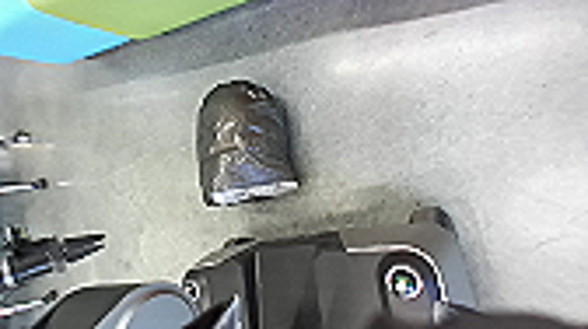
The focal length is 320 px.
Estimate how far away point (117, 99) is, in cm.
142.5
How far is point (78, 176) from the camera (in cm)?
165.3
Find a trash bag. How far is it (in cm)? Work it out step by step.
Location: (243, 134)
Endpoints: (199, 148), (289, 134)
Apparent size = sqrt((289 - 199)^2 + (148 - 134)^2) = 91 px
True size ≈ 24.1 cm
Depth = focal length * true size / apparent size = 320 * 24.1 / 91 = 84.7 cm
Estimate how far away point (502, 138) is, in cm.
67.5
